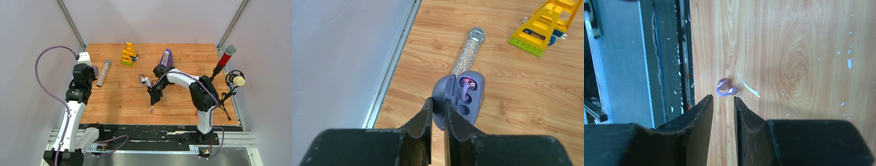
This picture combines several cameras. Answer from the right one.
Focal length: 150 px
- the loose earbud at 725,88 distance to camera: 21.8 centimeters
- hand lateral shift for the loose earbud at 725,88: Right 0.1 centimeters
